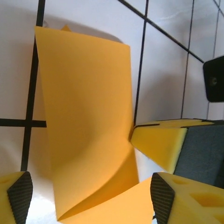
> The gripper tips — how far from the folded paper located at x=91, y=198?
a) 2.0 inches
b) 1.0 inches
c) 8.4 inches
d) 4.1 inches
a) 2.0 inches
